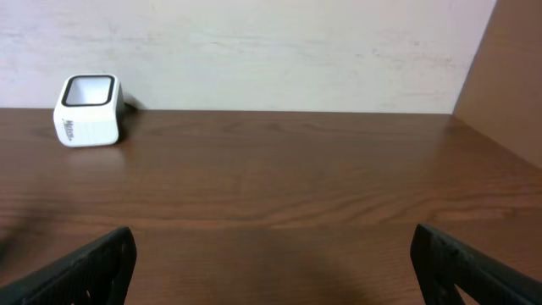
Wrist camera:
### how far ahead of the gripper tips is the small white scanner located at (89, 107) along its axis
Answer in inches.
Looks like 13.4 in.

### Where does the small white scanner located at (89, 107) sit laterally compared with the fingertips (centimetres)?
28.2 cm to the left, more or less.

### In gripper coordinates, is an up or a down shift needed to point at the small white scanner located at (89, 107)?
Move the gripper down.

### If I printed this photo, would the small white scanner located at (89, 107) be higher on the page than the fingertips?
Yes.

